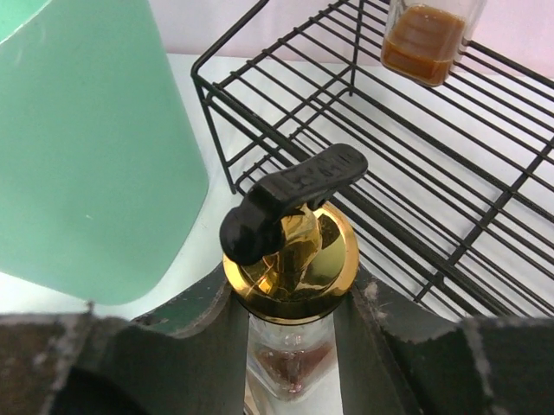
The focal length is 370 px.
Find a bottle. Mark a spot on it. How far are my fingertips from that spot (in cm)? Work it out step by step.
Where the fingertips would meet: at (292, 252), depth ≈ 14.9 cm
Bottle: at (429, 28), depth ≈ 25.9 cm
Ahead = object depth - fingertip depth = 25.9 - 14.9 = 11.0 cm
Right of the fingertips ≈ 9.5 cm
Down from the fingertips ≈ -14.4 cm
Straight-line distance = √(ahead² + right² + down²) = √(11.0² + 9.5² + (-14.4)²) = 20.5 cm
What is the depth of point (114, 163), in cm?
23.5
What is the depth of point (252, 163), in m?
0.419
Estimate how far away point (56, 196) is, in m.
0.202
